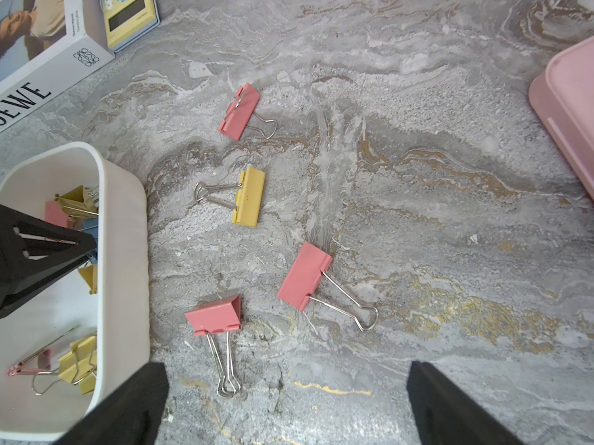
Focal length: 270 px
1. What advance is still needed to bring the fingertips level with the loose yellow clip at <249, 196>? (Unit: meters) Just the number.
0.176
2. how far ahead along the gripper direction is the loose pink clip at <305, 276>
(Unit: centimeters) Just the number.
12.5
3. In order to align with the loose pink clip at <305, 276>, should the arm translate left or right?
right
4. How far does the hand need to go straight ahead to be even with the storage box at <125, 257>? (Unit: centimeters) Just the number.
15.3
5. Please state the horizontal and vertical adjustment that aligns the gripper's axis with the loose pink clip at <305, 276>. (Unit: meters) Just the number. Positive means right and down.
(0.012, 0.053)
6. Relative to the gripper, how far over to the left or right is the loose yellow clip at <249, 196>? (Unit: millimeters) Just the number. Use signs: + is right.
-40
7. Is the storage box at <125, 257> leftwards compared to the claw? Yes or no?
yes
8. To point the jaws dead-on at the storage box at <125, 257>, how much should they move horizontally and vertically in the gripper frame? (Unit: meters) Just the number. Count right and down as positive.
(-0.160, 0.054)
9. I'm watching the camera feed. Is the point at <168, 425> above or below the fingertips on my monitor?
below
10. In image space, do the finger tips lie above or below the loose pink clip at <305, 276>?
below
